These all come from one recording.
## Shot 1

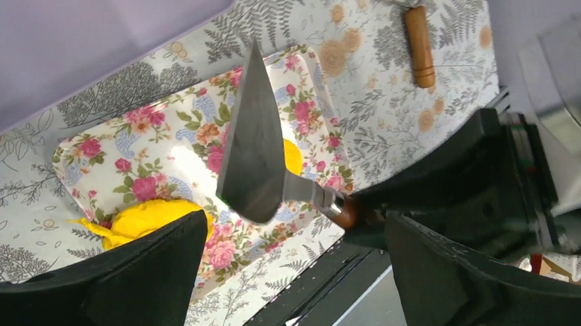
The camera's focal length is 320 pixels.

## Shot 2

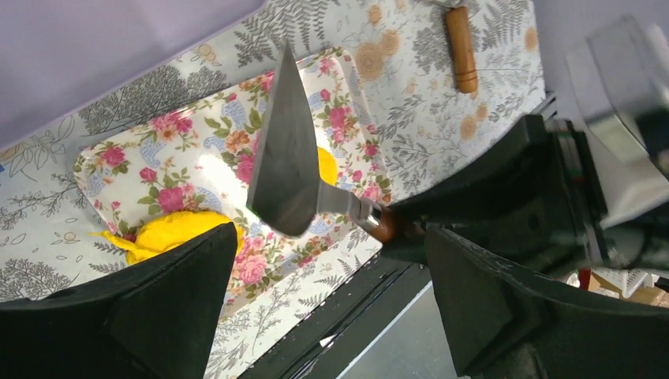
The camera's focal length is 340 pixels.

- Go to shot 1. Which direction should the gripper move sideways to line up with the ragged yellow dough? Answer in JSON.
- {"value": "left"}
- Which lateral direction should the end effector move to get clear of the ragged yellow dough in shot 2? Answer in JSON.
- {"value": "right"}
